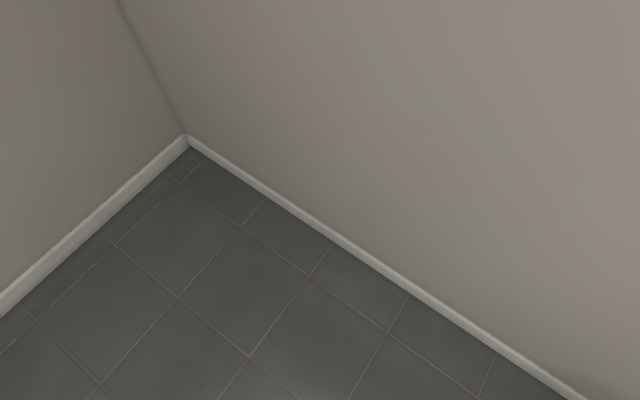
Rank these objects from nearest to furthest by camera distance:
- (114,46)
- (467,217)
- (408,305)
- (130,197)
(467,217)
(114,46)
(408,305)
(130,197)

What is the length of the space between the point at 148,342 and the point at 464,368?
1.274 metres

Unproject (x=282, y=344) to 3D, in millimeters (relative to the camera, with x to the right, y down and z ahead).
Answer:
(-152, 588, 1397)

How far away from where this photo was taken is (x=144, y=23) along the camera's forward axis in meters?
1.150

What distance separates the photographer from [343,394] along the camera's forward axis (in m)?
1.321

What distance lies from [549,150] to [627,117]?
4.79 inches

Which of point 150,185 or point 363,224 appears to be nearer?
point 363,224

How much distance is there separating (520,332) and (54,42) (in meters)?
1.780

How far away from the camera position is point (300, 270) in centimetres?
154.0

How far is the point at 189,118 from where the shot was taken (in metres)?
1.575

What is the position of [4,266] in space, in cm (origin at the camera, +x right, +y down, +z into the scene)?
(-121.5, 25.6, 132.3)

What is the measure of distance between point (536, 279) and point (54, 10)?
155.8 cm

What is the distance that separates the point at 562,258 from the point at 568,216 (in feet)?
0.503

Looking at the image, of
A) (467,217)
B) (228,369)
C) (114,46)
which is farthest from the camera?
(228,369)

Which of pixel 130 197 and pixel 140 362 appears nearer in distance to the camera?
pixel 140 362

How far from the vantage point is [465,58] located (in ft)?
1.859

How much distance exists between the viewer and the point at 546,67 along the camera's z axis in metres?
0.503

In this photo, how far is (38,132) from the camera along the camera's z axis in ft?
3.810

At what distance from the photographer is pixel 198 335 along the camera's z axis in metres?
1.405

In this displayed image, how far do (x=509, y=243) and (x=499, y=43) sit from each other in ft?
1.719

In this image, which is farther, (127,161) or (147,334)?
(127,161)

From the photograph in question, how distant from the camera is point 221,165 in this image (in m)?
1.768

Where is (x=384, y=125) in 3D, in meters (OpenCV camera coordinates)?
(0.152, -0.175, 0.809)
